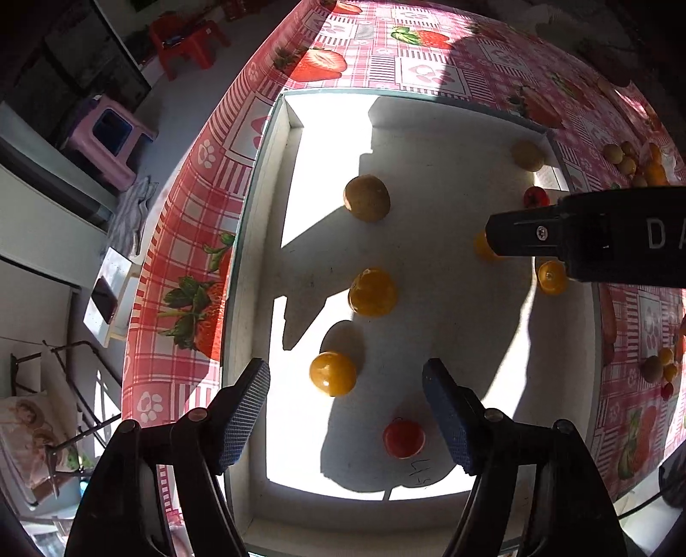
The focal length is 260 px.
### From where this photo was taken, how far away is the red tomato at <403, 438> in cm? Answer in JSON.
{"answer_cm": 11.3}

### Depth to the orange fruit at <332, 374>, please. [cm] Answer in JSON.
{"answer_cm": 11.9}

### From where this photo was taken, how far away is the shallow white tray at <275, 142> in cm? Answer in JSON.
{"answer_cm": 14.9}

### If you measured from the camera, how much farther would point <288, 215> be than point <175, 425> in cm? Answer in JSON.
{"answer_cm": 9.5}

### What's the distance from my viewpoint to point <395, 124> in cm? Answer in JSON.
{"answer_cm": 16.8}

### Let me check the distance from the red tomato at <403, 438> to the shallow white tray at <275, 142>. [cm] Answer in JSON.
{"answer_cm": 18.9}

